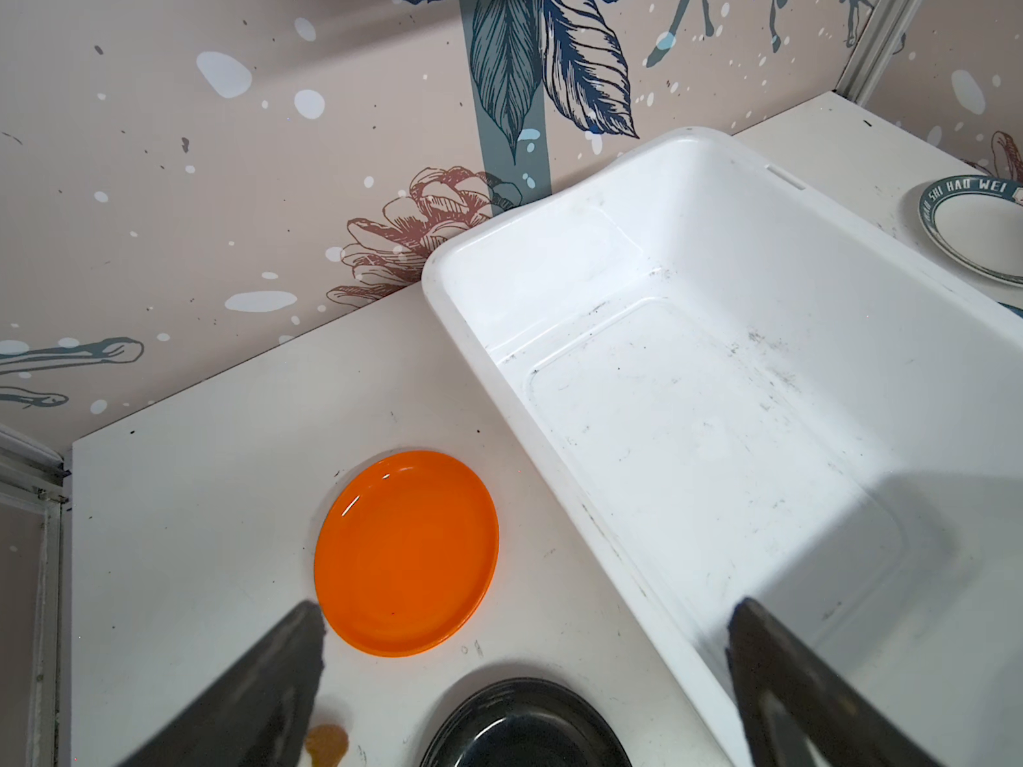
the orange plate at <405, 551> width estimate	0.151 metres
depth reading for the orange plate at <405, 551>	0.368 metres
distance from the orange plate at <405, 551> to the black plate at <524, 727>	0.148 metres
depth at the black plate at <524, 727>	0.300 metres
